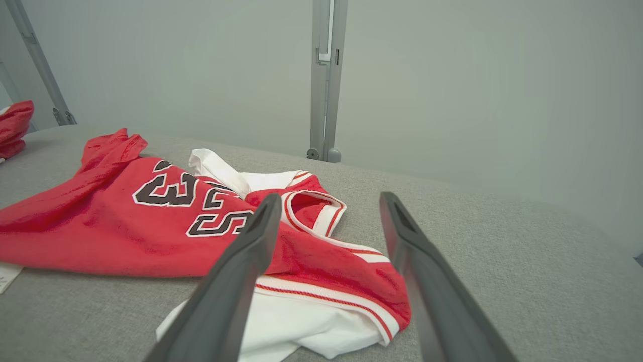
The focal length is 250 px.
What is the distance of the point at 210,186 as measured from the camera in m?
0.256

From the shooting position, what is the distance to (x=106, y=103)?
0.787 metres

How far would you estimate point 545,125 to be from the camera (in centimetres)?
50.4

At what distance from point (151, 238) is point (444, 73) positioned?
1.894 feet

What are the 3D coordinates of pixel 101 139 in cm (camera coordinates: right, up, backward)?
(-30.9, 5.9, -33.9)

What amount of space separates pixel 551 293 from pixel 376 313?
7.39 inches

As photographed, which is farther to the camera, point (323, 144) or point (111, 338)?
point (323, 144)

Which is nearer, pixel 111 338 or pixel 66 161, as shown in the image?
pixel 111 338

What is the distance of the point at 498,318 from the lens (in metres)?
0.203

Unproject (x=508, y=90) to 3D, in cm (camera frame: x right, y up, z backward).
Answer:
(38.4, 18.5, -49.4)

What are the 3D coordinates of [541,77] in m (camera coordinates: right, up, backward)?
(0.431, 0.202, -0.465)

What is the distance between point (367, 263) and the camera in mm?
195

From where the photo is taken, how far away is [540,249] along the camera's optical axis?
0.275 metres

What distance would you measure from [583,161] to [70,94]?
1478 mm

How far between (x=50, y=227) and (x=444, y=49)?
657 mm

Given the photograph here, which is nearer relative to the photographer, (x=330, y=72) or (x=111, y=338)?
(x=111, y=338)

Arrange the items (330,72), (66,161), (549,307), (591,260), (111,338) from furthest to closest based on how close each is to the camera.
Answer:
(330,72) > (66,161) > (591,260) > (549,307) > (111,338)

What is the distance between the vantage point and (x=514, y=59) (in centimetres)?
46.5

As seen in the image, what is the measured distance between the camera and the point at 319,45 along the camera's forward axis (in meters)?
0.543

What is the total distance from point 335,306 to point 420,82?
1.684 feet

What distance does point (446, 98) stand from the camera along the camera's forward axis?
537mm

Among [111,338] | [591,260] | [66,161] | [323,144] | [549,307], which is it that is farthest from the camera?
[323,144]

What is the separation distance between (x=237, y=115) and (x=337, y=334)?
645 mm
